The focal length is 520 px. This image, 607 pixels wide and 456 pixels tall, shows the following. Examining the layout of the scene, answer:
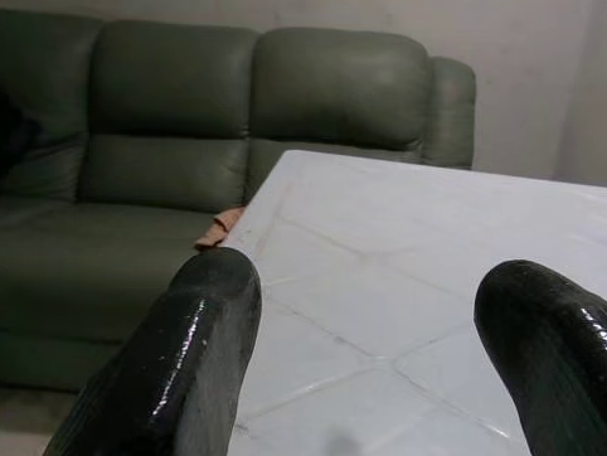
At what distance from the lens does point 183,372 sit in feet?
0.207

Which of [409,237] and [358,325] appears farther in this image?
[409,237]

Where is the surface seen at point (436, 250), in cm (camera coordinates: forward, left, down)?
(47.0, -12.3, 2.1)

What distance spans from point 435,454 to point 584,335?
18.4 cm

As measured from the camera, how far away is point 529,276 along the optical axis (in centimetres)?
8.8

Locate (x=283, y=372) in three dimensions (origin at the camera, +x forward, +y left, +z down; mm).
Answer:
(283, 11, 80)

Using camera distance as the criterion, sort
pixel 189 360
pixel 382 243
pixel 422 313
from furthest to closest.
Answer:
pixel 382 243, pixel 422 313, pixel 189 360

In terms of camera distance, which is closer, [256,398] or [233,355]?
[233,355]

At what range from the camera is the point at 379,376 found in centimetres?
28.4

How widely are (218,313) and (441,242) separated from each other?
43.9cm

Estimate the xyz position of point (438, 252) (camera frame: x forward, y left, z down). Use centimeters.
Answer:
(46.3, -12.3, 2.3)

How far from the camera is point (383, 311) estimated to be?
354 mm

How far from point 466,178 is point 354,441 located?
2.097 ft

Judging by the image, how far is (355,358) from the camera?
0.299 meters

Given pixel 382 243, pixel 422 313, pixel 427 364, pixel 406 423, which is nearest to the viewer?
pixel 406 423

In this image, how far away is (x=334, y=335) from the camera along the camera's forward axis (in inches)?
12.67

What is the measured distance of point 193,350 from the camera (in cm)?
6.6

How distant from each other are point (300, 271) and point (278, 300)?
5.3cm

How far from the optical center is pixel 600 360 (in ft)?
0.213

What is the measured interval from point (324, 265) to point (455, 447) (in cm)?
21.0

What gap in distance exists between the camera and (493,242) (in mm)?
499

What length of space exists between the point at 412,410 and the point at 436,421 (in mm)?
13

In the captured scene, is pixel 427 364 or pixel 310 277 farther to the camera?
pixel 310 277
